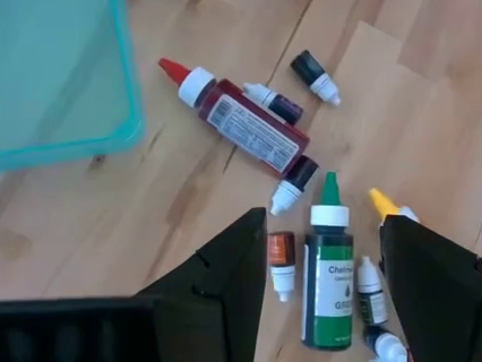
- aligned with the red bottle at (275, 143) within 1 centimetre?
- nope
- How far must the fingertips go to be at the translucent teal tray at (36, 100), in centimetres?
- around 25.4 centimetres
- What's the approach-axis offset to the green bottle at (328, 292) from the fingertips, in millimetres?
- around 102 millimetres
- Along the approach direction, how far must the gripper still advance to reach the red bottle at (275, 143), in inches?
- around 5.7 inches
